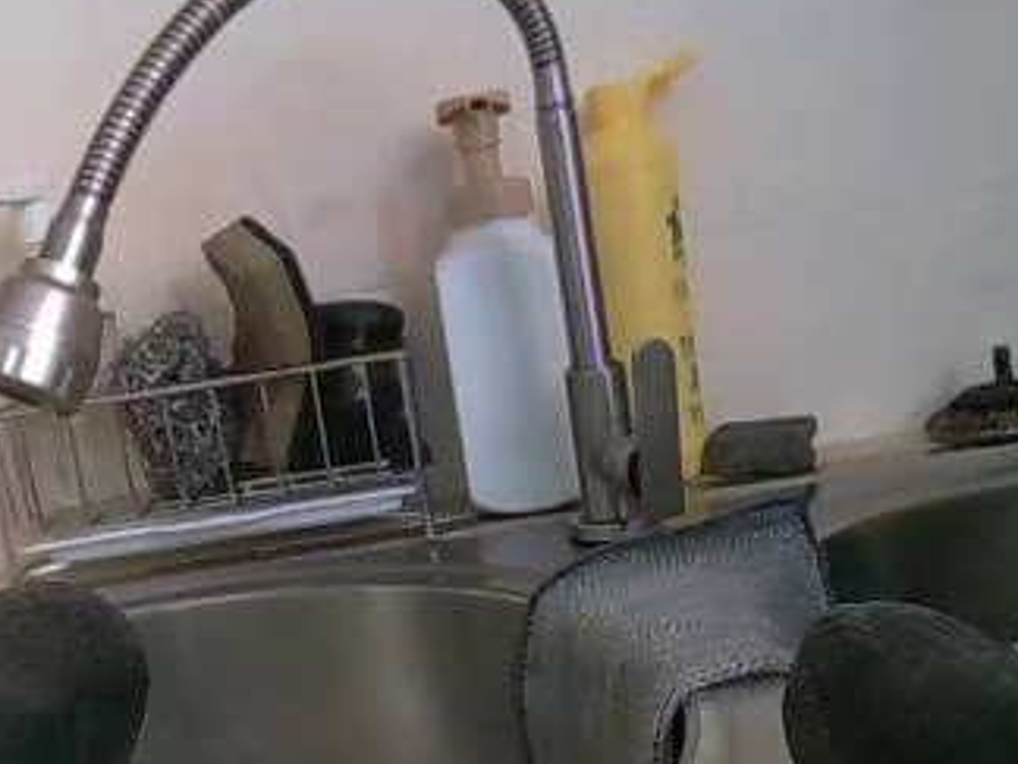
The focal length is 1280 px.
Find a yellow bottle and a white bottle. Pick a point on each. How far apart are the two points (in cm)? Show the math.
Yellow bottle: at (633, 165), depth ~ 58.7 cm
White bottle: at (498, 275), depth ~ 57.8 cm
Gap in the image plane ~ 8.2 cm
Depth gap = 58.7 - 57.8 = 0.9 cm
Straight-line distance = sqrt(gap in the image plane**2 + depth gap**2) = sqrt(8.2**2 + 0.9**2) = 8.2 cm
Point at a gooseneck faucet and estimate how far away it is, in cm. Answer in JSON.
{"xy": [32, 347], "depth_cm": 40.5}
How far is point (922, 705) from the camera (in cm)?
8.5
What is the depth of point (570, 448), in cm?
58.4
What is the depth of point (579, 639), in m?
0.444
